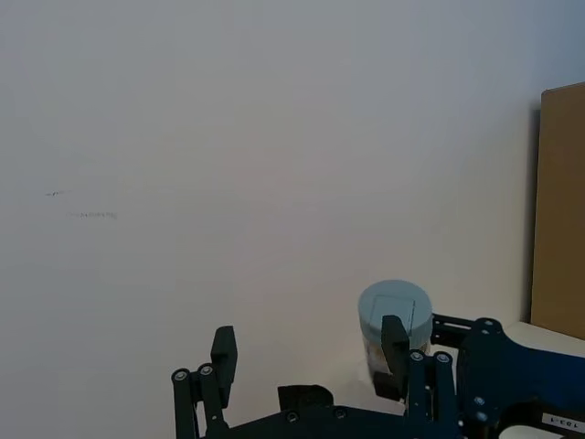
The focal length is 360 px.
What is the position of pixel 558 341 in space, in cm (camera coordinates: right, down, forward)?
(55.0, 26.6, 74.4)

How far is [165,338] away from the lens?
15.19 inches

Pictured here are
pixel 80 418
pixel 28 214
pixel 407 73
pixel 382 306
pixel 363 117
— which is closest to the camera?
pixel 382 306

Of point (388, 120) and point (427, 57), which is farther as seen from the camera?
point (427, 57)

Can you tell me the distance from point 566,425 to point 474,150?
551 mm

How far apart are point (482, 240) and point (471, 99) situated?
0.274m

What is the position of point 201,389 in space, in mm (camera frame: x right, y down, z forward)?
(-42, 79, 162)

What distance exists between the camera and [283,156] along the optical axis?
44.9 cm

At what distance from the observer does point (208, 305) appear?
0.410m

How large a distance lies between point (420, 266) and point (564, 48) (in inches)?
26.75

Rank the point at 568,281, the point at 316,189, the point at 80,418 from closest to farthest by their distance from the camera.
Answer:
1. the point at 80,418
2. the point at 316,189
3. the point at 568,281

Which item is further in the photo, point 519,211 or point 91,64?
point 519,211

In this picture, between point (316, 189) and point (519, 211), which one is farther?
point (519, 211)

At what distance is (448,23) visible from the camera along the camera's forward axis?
0.596m

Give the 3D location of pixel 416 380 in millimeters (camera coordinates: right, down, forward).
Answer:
(51, 70, 150)

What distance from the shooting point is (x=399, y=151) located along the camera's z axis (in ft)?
1.843

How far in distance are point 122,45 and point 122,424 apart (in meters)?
0.378

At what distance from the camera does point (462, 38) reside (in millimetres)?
621

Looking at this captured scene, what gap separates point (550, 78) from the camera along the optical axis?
2.683 feet

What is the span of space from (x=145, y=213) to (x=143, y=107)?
10.5 cm

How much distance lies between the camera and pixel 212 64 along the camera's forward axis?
0.389 meters

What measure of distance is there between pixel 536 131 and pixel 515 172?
4.92 inches

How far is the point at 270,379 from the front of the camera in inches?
18.35
